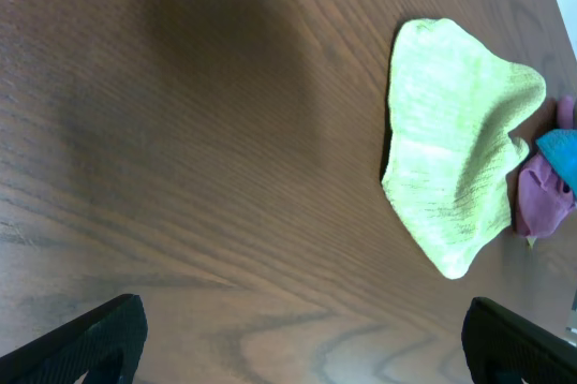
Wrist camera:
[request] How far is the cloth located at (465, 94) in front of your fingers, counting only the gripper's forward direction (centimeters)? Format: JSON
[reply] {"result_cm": 32.3}
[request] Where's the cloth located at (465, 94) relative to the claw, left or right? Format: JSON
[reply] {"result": "right"}
